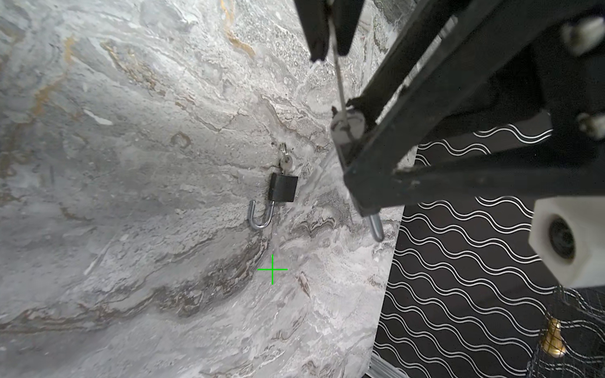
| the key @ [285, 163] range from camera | 30.1 cm |
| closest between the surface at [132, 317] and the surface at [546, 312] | The surface at [132, 317] |
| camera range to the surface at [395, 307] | 65.8 cm |
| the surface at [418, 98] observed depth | 7.0 cm |
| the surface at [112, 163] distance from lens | 20.0 cm |
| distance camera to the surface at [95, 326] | 21.4 cm |
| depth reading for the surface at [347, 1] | 7.0 cm |
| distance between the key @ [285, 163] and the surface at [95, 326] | 19.9 cm |
